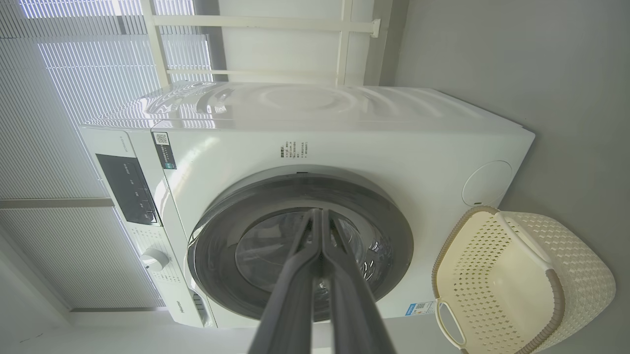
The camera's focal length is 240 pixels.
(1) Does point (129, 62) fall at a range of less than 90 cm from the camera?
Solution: no
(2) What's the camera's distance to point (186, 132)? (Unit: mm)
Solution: about 386 mm
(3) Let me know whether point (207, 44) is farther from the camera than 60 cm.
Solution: yes
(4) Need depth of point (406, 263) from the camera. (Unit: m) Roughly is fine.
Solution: about 0.54 m
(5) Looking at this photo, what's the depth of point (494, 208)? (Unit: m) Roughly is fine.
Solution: about 0.42 m
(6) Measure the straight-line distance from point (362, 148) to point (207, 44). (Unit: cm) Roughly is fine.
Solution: about 121 cm
